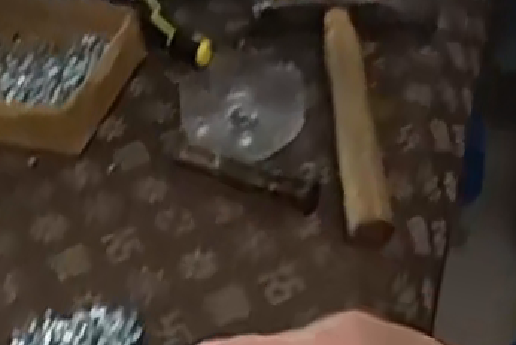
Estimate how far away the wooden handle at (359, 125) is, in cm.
60.5
